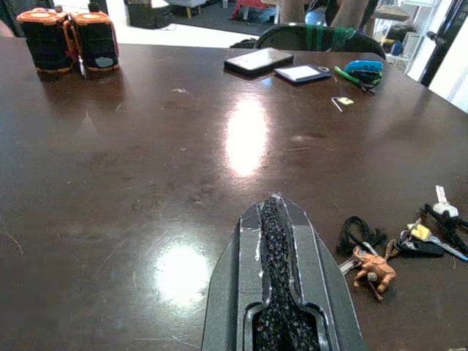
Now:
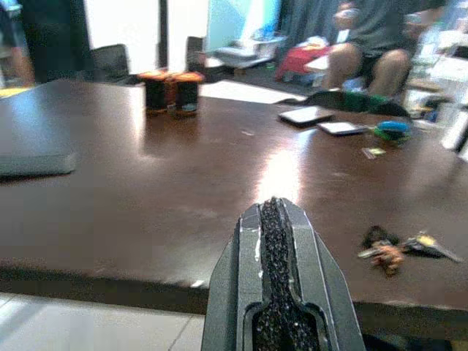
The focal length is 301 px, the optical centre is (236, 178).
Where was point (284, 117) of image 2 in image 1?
[231, 65]
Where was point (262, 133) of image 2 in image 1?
[204, 90]
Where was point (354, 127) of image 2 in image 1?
[318, 71]
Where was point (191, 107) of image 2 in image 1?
[105, 62]
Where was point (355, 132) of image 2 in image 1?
[321, 77]
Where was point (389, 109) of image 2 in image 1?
[356, 44]
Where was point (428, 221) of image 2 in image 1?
[418, 197]
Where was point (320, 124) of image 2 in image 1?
[278, 70]
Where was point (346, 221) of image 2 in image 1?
[314, 214]
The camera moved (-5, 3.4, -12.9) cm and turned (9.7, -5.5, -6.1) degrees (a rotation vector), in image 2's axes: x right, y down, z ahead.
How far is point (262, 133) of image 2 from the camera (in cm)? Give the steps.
Same point in image 1: (204, 90)
Lens distortion: small
With the camera's turn undone = (204, 90) rotated by (-9.7, 5.5, 6.1) degrees = (240, 142)
Shift in x = 240 − 262 = -22 px
Pixels from centre = 240 − 236 = 4 px
Depth = (focal length × move right − pixels from centre × move ahead) / shift = (301 × (-5) − 4 × (-12.9)) / (-22) = (-1505 − (-51.6)) / (-22) = -1453.4 / (-22) = 66.1 cm
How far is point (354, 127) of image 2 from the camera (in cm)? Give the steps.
Same point in image 1: (318, 71)
Lens distortion: small
With the camera's turn undone = (318, 71) rotated by (-9.7, 5.5, 6.1) degrees = (354, 134)
Shift in y = 134 − 127 = 7 px, too small to triangulate
Estimated depth ≈ 74.8 cm
